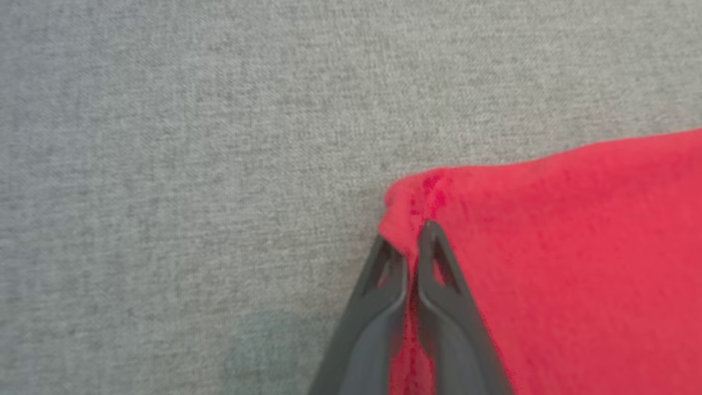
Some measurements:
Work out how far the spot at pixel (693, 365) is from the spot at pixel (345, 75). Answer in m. 0.121 meters
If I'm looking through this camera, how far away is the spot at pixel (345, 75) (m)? 0.119 meters
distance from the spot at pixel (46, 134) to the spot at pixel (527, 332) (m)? 0.135 meters
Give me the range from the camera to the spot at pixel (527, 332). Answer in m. 0.097 meters
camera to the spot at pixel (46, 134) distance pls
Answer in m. 0.116 meters
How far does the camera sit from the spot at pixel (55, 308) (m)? 0.103 meters
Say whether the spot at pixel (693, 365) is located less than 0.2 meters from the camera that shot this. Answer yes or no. yes
